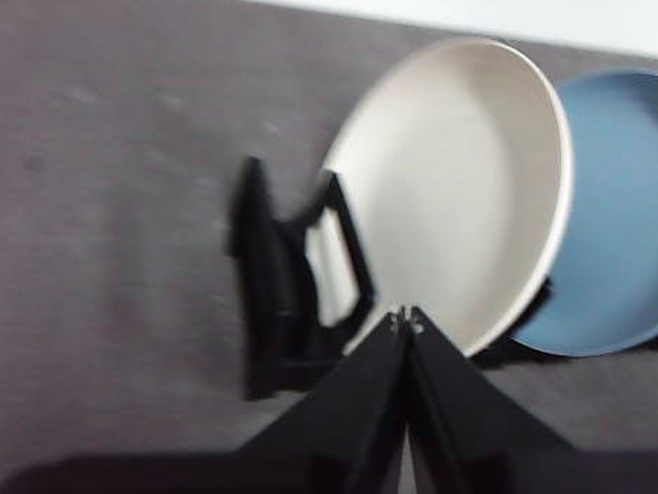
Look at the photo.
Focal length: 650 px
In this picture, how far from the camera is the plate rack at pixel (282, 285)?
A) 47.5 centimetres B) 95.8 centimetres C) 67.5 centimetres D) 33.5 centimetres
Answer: D
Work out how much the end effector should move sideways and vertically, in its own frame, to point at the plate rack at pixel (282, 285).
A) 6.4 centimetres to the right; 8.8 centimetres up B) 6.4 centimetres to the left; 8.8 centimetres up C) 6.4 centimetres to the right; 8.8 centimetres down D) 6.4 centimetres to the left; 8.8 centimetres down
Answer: D
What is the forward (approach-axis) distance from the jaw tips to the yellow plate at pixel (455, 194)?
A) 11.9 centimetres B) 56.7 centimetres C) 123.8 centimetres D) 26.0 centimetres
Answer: D
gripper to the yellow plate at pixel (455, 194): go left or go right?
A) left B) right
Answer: B
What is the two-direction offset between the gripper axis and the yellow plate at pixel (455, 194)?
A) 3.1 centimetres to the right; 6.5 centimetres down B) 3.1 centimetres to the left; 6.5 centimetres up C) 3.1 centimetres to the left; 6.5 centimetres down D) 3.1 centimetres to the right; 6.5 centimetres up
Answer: A
